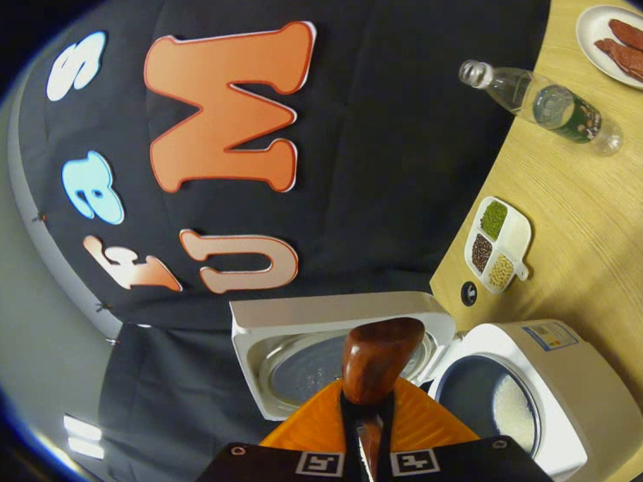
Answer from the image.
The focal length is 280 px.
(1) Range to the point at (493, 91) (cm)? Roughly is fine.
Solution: 18 cm
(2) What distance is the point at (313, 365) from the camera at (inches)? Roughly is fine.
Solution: 10 in
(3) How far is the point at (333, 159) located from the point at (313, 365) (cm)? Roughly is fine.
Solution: 40 cm
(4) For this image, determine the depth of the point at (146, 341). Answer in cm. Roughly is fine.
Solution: 93 cm
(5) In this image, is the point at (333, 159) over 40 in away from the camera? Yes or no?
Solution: No
